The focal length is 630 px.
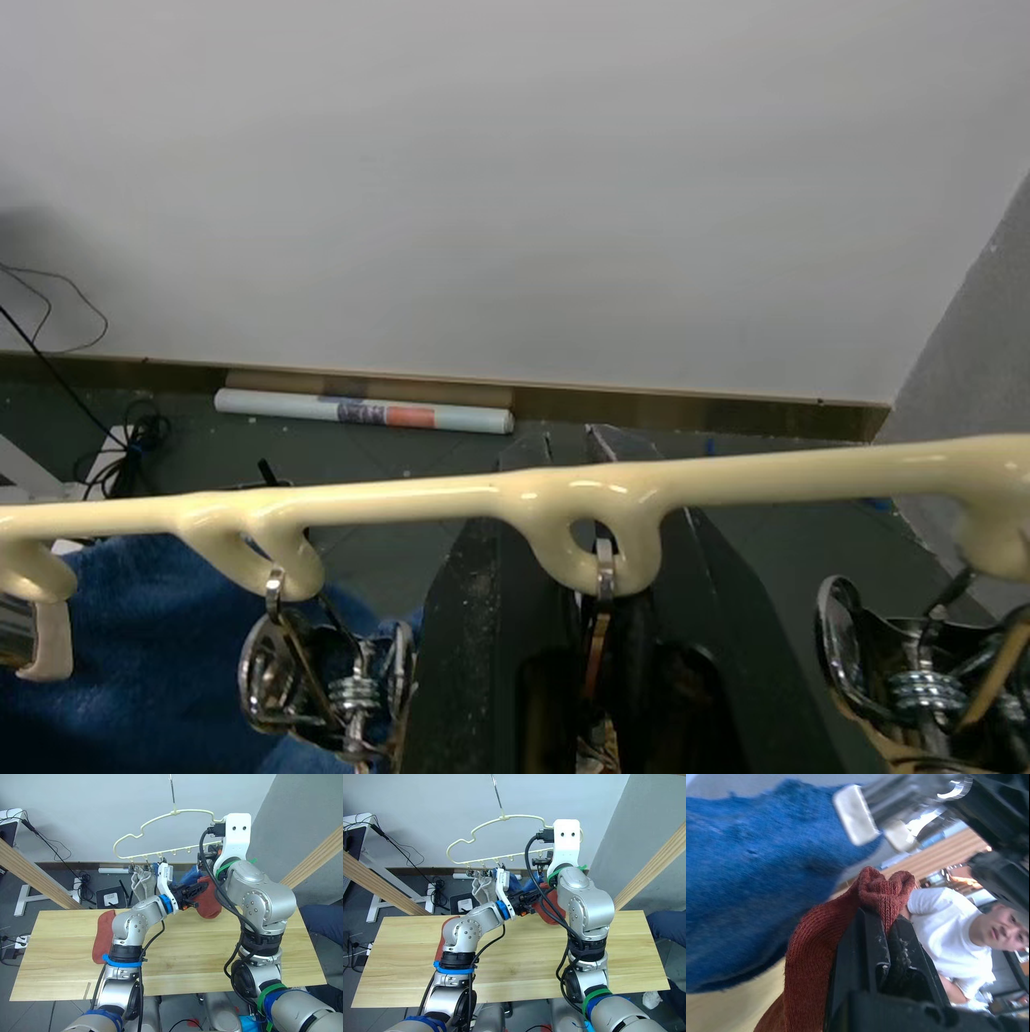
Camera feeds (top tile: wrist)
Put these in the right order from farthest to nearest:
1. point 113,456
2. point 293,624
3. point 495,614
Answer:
point 113,456
point 293,624
point 495,614

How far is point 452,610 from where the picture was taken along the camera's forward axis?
0.062m

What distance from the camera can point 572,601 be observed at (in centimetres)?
6.4

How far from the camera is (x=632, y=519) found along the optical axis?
0.061 m

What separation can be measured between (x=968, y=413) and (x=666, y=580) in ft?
3.188

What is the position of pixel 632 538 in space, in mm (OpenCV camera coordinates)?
(12, 15, 62)

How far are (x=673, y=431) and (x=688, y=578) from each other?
1.066 metres

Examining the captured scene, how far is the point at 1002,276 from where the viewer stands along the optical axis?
76.0 centimetres

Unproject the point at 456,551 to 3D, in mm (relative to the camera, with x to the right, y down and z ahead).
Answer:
(-6, 18, 68)

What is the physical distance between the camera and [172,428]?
117.4cm

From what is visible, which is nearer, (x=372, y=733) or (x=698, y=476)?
(x=698, y=476)

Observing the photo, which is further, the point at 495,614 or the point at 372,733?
the point at 372,733

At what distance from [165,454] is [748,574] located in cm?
127.2

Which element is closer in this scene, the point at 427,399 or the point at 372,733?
the point at 372,733

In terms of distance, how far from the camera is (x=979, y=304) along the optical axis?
80.0 centimetres

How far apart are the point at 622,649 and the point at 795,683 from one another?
16mm

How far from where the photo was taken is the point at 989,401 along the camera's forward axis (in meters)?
0.796

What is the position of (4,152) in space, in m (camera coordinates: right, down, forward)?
(-0.732, -0.332, 0.888)

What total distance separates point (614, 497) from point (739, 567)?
0.66 inches

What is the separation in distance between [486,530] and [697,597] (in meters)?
0.023

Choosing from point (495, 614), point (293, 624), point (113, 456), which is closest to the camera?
point (495, 614)

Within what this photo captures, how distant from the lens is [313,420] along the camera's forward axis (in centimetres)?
116.6

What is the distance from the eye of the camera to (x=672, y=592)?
6.3 centimetres
